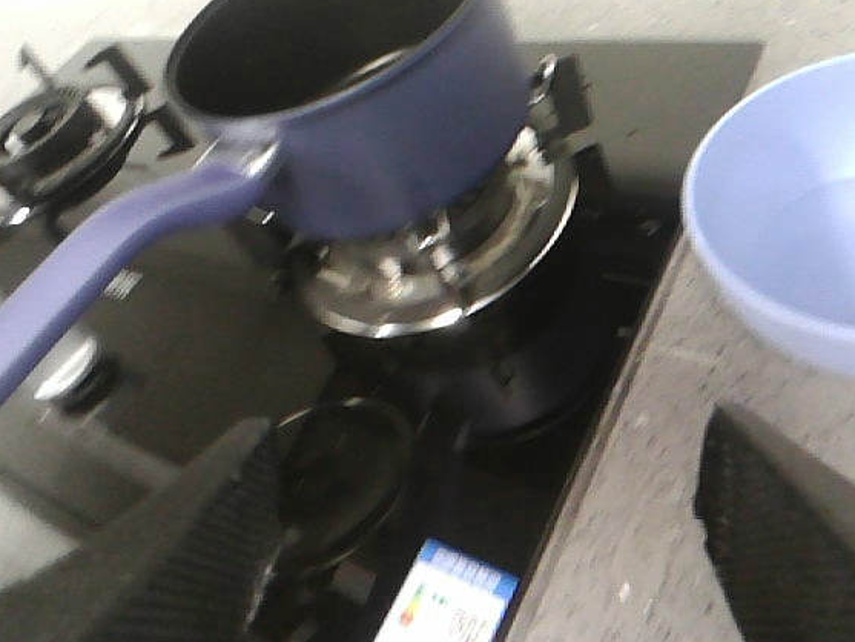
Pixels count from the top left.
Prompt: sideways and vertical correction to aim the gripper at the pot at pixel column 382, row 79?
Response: 41 mm to the left and 34 mm up should do it.

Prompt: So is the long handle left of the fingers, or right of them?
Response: Left, that's it.

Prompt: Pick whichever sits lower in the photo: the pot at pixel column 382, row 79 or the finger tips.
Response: The finger tips are lower in the photo.

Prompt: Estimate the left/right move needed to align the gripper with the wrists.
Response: Around 33 mm to the right.

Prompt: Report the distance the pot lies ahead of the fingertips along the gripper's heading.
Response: I'd say 200 mm.

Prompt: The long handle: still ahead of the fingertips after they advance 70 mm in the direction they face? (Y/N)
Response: Y

